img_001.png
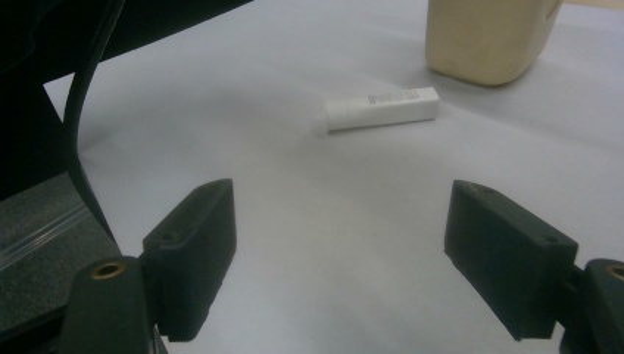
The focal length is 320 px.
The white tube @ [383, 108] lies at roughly 245 mm from the camera.
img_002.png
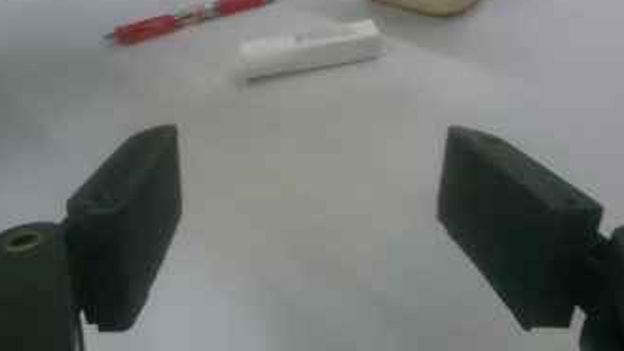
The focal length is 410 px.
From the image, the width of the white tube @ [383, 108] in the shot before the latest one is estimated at 23 mm.
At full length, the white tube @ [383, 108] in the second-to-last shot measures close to 88 mm.
